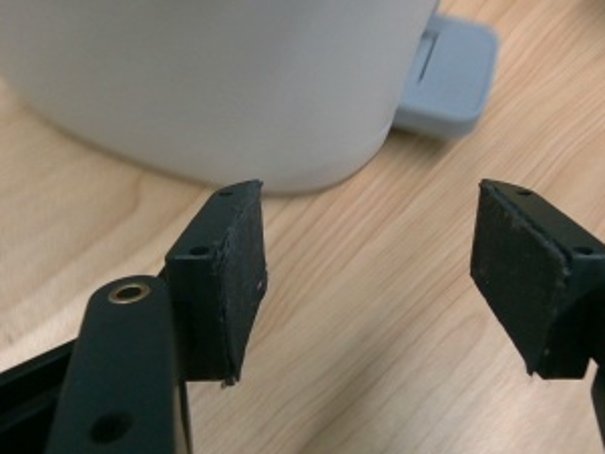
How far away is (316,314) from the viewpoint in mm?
150

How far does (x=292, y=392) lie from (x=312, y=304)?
3.0cm

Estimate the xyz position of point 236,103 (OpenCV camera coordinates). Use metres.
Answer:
(-0.020, -0.037, 0.134)

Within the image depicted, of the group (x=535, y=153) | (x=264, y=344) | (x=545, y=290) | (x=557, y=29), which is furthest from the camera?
(x=557, y=29)

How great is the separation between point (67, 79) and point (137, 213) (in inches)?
2.02

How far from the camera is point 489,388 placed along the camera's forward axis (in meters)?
0.138

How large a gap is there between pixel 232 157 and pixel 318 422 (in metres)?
0.093

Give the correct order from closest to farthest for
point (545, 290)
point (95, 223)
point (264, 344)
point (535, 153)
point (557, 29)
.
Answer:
point (545, 290), point (264, 344), point (95, 223), point (535, 153), point (557, 29)

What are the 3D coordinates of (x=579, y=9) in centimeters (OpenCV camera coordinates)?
(18.3, -14.4, 27.1)

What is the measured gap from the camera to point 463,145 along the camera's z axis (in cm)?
19.6

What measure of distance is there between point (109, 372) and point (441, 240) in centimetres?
13.6

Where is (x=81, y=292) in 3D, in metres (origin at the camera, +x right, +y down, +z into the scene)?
(-0.074, 0.022, 0.153)

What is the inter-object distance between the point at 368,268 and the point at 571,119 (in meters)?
0.141

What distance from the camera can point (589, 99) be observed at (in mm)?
218

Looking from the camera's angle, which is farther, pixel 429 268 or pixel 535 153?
pixel 535 153

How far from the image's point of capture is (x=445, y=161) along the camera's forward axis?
0.190 meters

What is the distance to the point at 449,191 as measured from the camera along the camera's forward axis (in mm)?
181

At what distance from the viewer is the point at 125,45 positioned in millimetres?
129

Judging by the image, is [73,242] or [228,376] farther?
[73,242]

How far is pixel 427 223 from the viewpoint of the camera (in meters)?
0.172

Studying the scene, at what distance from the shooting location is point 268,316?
0.490 ft

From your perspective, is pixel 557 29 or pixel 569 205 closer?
pixel 569 205
